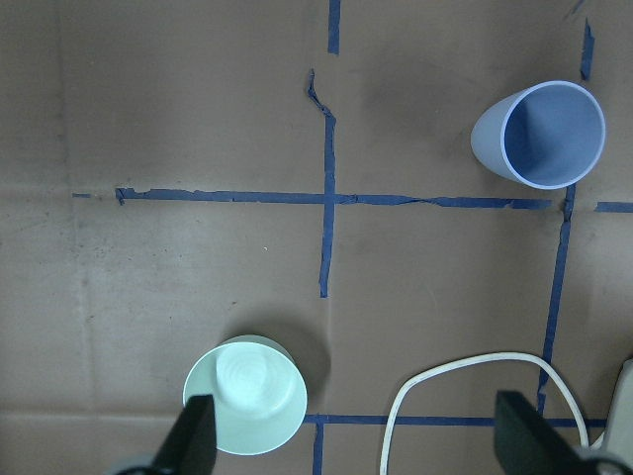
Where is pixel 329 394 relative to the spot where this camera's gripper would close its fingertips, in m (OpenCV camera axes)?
(-0.003, 0.110, 0.325)

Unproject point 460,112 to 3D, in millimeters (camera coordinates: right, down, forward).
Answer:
(130, -115, 431)

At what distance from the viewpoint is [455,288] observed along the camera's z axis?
18.25 inches

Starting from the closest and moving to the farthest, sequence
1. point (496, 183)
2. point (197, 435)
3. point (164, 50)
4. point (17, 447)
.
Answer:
point (197, 435)
point (164, 50)
point (496, 183)
point (17, 447)

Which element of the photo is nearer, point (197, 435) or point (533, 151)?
point (197, 435)

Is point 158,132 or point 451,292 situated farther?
point 451,292

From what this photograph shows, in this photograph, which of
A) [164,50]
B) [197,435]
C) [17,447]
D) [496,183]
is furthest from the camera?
[17,447]

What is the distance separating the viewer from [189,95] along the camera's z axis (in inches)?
16.72

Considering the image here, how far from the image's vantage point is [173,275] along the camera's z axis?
458 millimetres

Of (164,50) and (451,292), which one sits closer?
(164,50)

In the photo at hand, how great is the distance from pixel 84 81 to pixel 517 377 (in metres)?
0.521

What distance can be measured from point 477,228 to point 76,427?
471 millimetres

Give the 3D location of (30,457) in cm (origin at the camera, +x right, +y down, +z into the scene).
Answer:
(-32.1, 24.5, 49.7)

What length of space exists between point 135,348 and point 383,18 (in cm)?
40.6

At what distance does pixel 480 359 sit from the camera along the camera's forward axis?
476 millimetres

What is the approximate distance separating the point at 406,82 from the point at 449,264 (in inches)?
7.15

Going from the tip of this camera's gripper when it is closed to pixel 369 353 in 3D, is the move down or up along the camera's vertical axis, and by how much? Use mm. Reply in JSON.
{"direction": "down", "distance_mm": 64}

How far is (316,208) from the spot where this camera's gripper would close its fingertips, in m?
0.300

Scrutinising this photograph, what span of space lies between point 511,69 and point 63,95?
41.7 centimetres

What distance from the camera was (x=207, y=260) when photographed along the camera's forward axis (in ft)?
1.494

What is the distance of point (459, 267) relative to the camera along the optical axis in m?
0.459

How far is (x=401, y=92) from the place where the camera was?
0.426 metres

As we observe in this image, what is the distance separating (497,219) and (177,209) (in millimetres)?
313

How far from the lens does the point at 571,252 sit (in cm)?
45.8

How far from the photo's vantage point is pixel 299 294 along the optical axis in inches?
18.23

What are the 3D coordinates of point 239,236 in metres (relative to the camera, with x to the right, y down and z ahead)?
(-0.082, 0.002, 0.451)

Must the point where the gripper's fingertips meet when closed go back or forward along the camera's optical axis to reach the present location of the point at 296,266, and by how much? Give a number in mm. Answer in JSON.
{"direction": "forward", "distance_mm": 298}
